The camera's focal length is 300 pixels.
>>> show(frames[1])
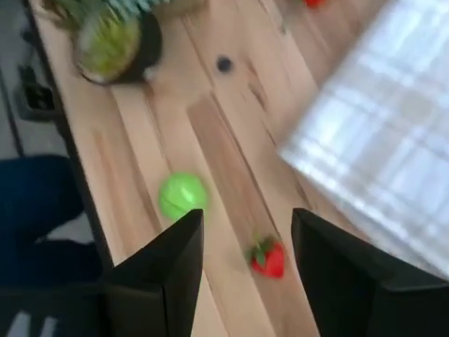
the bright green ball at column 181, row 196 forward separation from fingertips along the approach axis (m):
0.171
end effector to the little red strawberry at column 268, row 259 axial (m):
0.123
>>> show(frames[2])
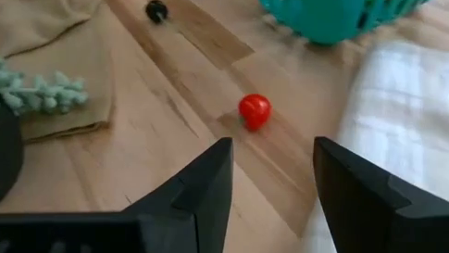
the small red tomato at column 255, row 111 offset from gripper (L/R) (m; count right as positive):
-0.006
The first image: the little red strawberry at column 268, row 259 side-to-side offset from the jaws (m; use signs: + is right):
0.029
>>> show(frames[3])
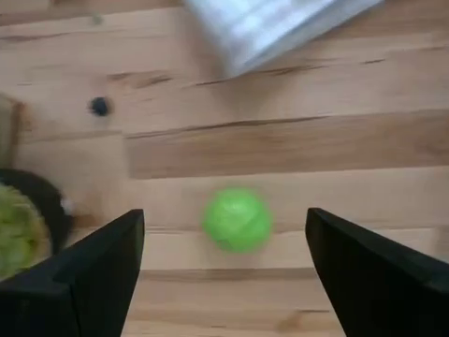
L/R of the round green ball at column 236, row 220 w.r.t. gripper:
right
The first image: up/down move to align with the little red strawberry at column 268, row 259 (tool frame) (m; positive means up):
-0.110
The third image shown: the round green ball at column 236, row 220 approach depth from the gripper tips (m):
0.100
